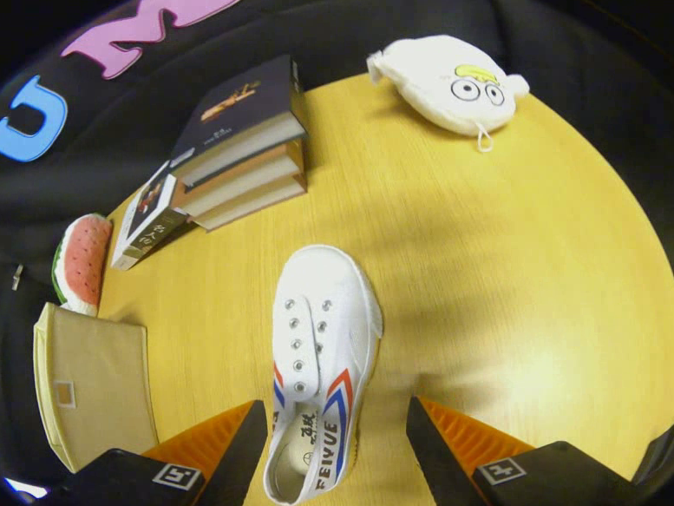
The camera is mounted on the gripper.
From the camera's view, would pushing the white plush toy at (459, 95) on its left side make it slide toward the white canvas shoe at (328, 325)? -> no
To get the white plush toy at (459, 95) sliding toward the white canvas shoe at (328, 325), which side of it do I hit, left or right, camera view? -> right
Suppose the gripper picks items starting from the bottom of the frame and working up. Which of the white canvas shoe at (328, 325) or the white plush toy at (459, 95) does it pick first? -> the white canvas shoe
